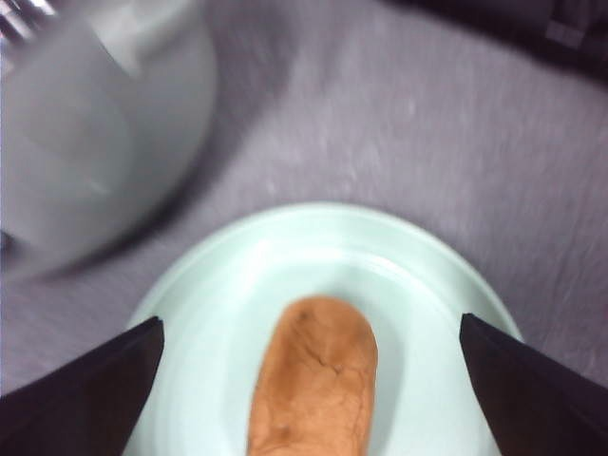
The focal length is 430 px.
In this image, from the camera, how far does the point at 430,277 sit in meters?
0.227

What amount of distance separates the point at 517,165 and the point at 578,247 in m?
0.059

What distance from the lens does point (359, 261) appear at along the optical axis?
0.241 m

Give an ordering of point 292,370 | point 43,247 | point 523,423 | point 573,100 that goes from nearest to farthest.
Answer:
point 523,423 < point 292,370 < point 43,247 < point 573,100

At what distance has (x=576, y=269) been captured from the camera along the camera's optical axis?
23.1 cm

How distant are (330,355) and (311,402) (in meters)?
0.019

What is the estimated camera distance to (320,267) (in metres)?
0.245

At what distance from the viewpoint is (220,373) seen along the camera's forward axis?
229mm

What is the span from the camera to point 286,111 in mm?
306

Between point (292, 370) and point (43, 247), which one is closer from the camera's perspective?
point (292, 370)

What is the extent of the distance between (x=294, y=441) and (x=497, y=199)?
0.177 m

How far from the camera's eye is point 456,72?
298mm

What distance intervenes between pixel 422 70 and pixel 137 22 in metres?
0.197

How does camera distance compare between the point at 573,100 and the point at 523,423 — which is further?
the point at 573,100

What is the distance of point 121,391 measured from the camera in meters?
0.090

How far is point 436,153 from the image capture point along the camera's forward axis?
27.4 cm

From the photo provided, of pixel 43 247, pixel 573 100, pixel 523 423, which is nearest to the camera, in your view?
pixel 523 423

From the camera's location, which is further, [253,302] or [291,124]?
[291,124]

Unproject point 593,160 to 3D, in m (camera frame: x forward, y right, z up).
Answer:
(0.256, 0.167, 0.040)

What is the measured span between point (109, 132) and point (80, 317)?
0.123 meters

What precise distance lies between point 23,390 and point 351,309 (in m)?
0.140

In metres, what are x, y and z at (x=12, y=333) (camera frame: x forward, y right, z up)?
(0.262, -0.182, -0.065)

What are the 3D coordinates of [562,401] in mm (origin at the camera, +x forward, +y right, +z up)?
(78, 45, -32)
